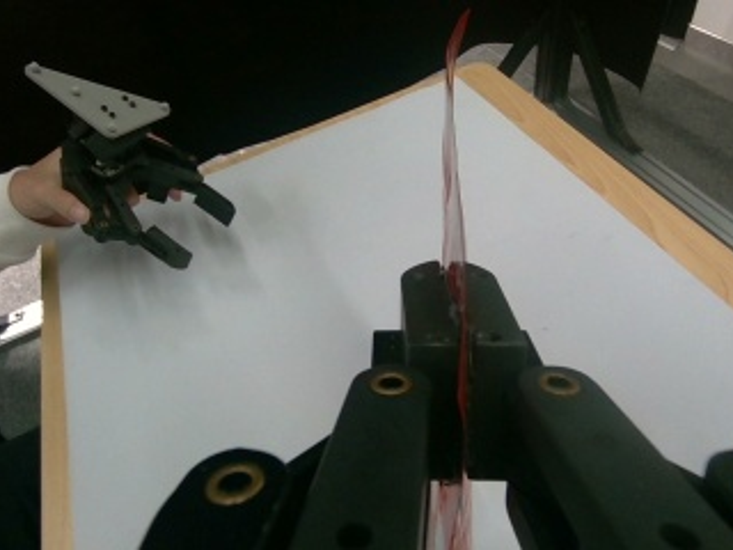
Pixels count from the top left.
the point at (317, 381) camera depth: 39cm.
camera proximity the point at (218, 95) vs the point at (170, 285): The point at (170, 285).
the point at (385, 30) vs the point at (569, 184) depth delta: 75cm.
